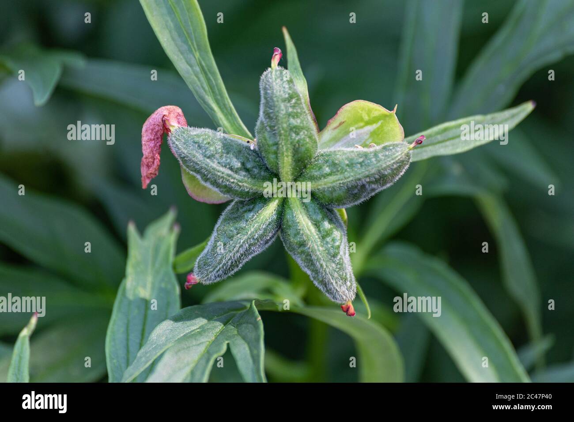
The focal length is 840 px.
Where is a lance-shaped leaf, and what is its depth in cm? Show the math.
Position in the image: (142, 293)
Endpoints: (115, 382), (168, 212)
Size in pixels = √((168 - 115)² + (382 - 212)²) = 178 px
True size ≈ 5.1 cm
Distance = focal length · true size / size in pixels = 840 · 5.1 / 178 = 24.1 cm
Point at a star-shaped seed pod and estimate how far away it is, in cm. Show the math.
Position in the image: (284, 181)
Endpoints: (141, 160), (394, 181)
Size in pixels = √((394 - 141)² + (181 - 160)²) = 254 px
True size ≈ 6.4 cm
Distance = focal length · true size / size in pixels = 840 · 6.4 / 254 = 21.2 cm
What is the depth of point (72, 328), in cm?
30.2
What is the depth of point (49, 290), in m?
0.316
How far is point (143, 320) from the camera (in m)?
0.236
